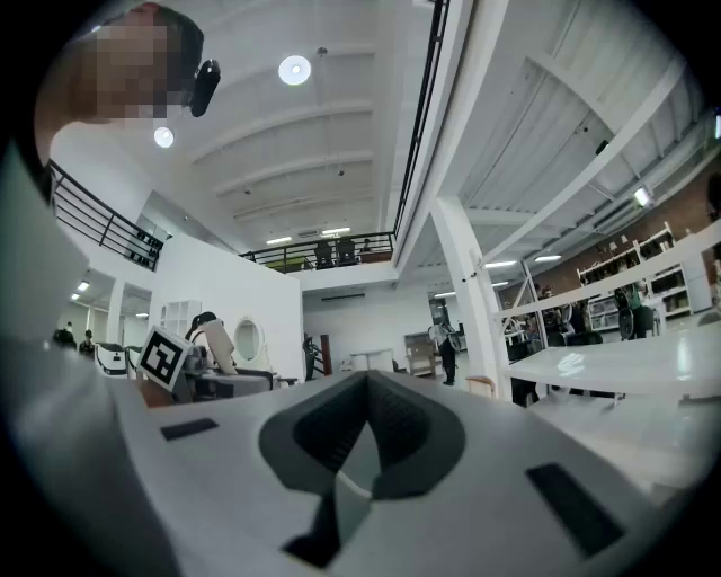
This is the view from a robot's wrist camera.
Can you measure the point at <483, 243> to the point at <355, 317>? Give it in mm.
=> 3666
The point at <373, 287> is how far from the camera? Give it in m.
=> 5.054
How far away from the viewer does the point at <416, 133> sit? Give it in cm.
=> 189.6
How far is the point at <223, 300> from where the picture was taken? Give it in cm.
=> 222.3
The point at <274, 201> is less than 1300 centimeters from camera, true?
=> Yes.
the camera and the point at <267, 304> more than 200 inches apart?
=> No.
